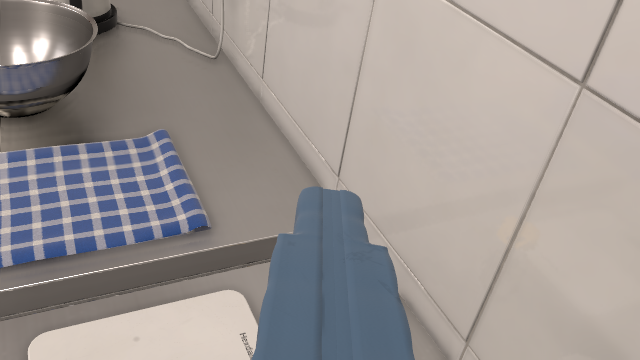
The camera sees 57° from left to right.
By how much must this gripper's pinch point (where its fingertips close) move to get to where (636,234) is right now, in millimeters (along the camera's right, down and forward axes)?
(223, 24, 208)

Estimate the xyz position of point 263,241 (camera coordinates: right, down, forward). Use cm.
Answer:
(-7.4, 8.0, 76.2)

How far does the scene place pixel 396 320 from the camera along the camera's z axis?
0.405ft

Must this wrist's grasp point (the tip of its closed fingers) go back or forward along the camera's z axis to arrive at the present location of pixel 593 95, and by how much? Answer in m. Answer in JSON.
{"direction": "forward", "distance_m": 0.223}

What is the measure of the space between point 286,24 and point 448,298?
500 mm

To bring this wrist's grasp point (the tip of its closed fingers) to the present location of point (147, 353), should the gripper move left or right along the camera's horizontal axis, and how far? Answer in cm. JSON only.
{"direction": "left", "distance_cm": 17.2}

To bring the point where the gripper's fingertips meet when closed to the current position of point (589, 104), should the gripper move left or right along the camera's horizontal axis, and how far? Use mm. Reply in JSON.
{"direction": "right", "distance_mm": 198}

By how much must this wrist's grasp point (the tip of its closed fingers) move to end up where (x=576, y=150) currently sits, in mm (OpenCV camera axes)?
(196, -37, 243)

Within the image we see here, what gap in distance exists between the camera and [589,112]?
1.429 feet

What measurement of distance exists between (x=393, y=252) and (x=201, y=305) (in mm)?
240

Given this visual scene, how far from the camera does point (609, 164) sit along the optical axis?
1.400ft

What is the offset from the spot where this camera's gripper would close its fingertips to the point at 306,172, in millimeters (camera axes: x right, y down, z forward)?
(-23, -26, 686)

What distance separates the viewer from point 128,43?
3.833ft

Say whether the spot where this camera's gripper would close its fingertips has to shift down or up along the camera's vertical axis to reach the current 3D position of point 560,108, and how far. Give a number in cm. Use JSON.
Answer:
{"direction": "up", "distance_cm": 7.1}

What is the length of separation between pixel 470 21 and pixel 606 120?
0.550 ft

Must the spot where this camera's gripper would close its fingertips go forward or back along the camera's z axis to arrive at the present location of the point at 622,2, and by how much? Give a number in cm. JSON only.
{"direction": "forward", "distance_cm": 19.2}

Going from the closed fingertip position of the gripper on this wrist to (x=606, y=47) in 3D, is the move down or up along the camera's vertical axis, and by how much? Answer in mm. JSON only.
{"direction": "up", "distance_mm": 109}

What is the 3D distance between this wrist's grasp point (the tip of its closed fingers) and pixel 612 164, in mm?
303

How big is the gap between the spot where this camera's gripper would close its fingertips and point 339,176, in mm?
613

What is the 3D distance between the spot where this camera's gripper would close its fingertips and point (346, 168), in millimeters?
592
